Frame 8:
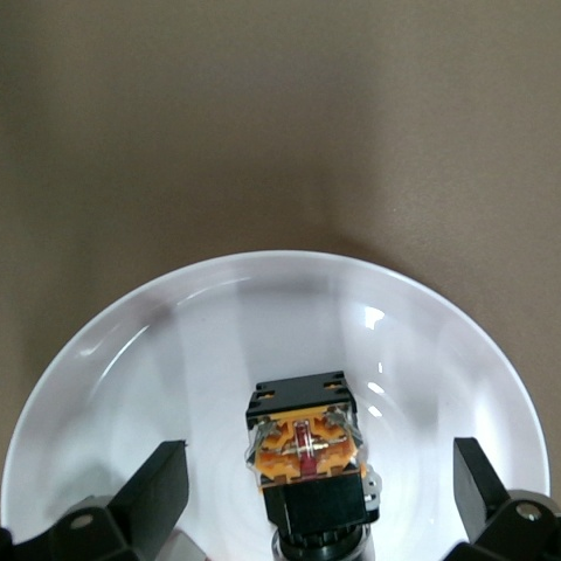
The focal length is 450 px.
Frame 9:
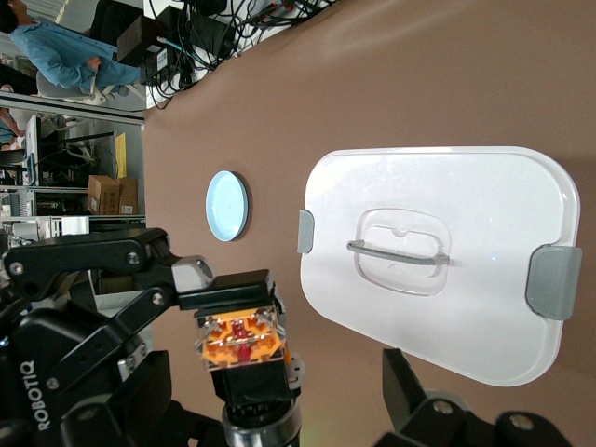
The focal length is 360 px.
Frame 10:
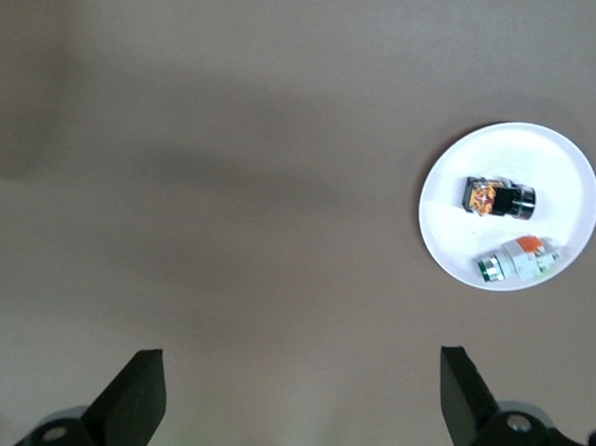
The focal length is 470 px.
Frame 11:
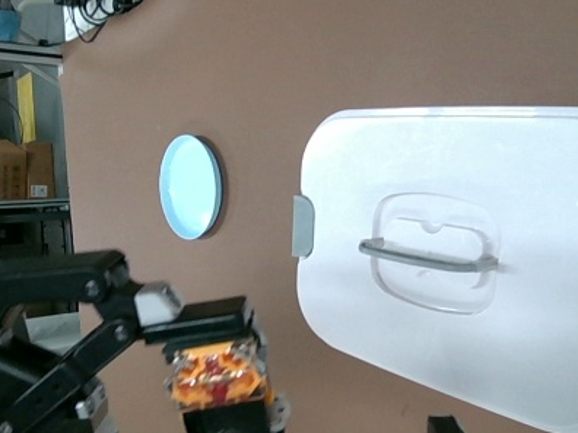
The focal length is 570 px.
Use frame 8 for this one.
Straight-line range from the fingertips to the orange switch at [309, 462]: 2.6 centimeters.
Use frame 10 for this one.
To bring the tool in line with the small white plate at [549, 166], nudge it right.
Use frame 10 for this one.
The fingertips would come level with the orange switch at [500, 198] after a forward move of 31.0 centimeters.
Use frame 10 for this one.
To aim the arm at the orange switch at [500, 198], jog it 18.2 centimeters to the right and 1.2 centimeters up.
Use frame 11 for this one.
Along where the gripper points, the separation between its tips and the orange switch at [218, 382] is 4.7 centimeters.
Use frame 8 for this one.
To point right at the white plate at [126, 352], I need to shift 6.5 centimeters to the left and 3.7 centimeters up.
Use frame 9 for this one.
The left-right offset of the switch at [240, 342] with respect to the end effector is 1.4 centimeters to the left.
